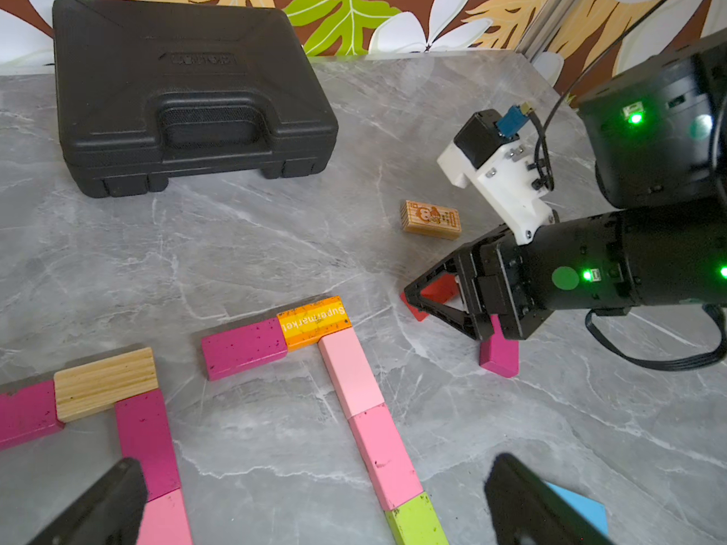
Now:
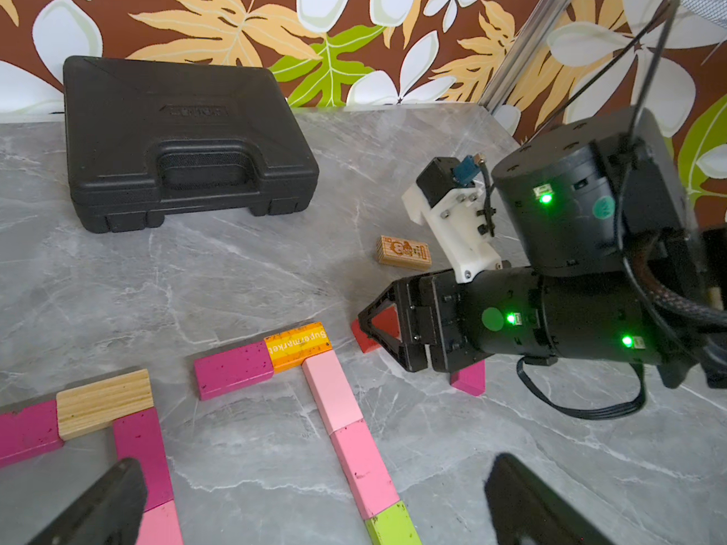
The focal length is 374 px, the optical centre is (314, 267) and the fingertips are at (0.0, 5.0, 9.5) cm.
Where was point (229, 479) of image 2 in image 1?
[240, 465]
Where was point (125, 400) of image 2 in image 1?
[127, 381]
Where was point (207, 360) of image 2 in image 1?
[215, 337]
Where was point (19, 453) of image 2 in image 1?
[16, 436]
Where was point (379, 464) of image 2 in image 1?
[401, 452]
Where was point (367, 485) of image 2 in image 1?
[387, 474]
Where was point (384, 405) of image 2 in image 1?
[407, 387]
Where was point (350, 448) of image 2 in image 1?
[370, 435]
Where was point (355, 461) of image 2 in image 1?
[375, 449]
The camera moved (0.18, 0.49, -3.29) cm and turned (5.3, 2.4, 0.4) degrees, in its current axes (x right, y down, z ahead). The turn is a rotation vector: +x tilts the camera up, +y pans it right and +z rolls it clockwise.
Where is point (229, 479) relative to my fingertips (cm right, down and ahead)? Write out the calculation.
In image 1: (240, 465)
Lens distortion: small
Corrected for the turn = (240, 465) rotated by (-5.3, -2.4, -0.4) degrees = (220, 515)
Shift in y = 515 - 479 = 36 px
Pixels from centre = 515 - 267 = 248 px
Depth = (focal length * move down - pixels from centre * move ahead) / shift = (374 * 0.49 - 248 * (-3.29)) / 36 = (183.26 - (-815.92)) / 36 = 999.18 / 36 = 27.8 cm
Right of the camera ~ -6.3 cm
Down from the camera ~ 14.7 cm
Offset = (right, down, depth) - fingertips = (-6.3, 14.7, 27.8) - (0.0, 5.0, 9.5) = (-6.3, 9.7, 18.3) cm
Between the fingers? no
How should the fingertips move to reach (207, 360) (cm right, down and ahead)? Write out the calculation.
In image 1: (215, 337)
Lens distortion: small, but non-square pixels can throw off triangulation
Depth ~ 30.1 cm
Right of the camera ~ -8.7 cm
Down from the camera ~ 7.0 cm
Offset = (right, down, depth) - fingertips = (-8.7, 7.0, 30.1) - (0.0, 5.0, 9.5) = (-8.7, 2.0, 20.6) cm
Between the fingers? no
